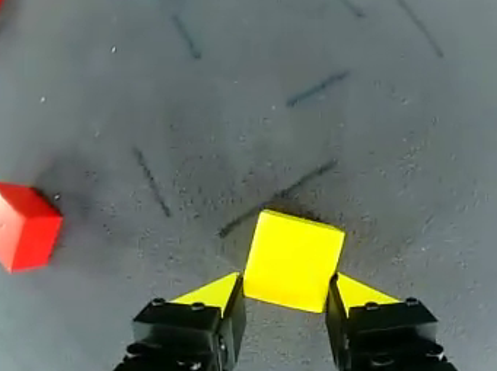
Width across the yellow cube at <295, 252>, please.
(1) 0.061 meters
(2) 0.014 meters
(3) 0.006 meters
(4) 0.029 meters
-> (4)
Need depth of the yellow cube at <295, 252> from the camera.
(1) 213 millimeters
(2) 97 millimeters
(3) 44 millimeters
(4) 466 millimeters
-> (2)
